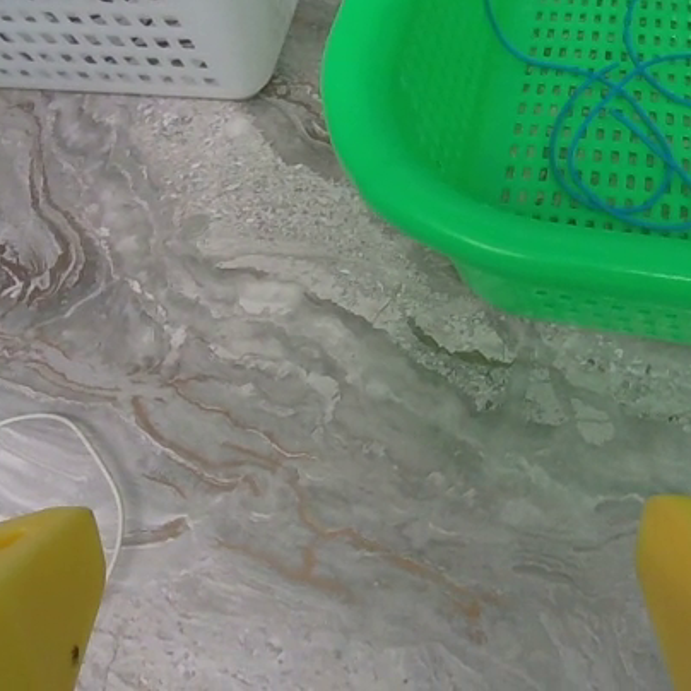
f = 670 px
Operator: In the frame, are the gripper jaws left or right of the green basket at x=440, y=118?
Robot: left
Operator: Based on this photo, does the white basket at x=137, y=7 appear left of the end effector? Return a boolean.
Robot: true
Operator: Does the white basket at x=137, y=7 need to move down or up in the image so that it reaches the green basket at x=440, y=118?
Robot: down
